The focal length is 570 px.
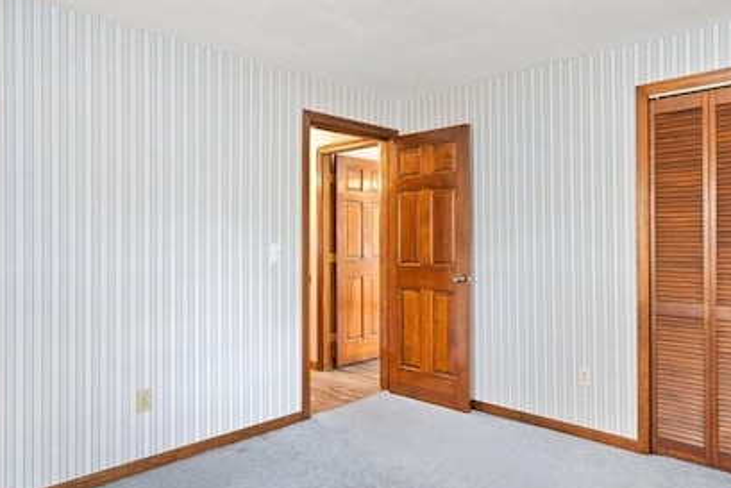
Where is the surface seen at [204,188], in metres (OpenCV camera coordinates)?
(-0.91, -0.32, 3.45)

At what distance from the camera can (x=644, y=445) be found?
120 inches

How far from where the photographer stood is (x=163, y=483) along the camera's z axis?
2996 mm

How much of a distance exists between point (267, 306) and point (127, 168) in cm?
117

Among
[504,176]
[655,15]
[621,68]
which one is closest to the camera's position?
[655,15]

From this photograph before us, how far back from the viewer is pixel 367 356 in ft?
18.9

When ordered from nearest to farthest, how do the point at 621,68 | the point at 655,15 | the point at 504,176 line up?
1. the point at 655,15
2. the point at 621,68
3. the point at 504,176

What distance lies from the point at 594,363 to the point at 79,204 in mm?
2910

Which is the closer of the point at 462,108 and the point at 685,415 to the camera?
the point at 685,415

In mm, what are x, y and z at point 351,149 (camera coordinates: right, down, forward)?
(-103, -815, 4981)

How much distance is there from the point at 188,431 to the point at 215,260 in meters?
0.97

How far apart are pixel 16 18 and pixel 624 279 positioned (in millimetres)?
3302

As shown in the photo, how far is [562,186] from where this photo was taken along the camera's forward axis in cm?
348

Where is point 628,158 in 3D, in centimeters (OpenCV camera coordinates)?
(151, -49, 314)

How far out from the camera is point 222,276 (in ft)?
11.6

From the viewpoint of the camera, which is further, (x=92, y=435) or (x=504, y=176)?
(x=504, y=176)

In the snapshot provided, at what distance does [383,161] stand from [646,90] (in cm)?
209

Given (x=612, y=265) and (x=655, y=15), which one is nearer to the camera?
(x=655, y=15)

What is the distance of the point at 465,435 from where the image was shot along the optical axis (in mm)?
3492

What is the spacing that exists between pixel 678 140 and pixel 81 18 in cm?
312

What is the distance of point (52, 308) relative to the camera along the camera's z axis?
9.47 ft

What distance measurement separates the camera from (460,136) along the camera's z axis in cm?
399

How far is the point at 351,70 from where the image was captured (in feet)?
12.3
